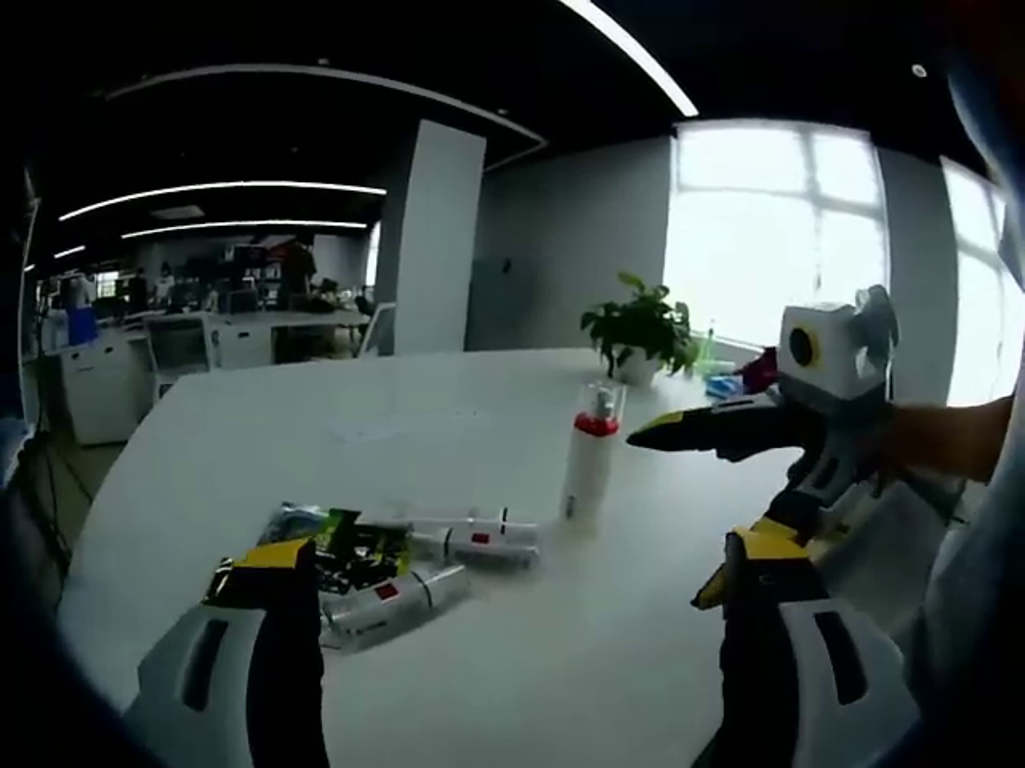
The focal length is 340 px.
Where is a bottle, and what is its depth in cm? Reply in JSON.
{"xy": [596, 424], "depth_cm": 31.8}
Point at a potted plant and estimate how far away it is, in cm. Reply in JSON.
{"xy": [643, 335], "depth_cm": 97.2}
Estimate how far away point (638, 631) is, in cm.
21.3
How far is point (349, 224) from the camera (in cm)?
455.5
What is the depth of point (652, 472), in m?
0.50
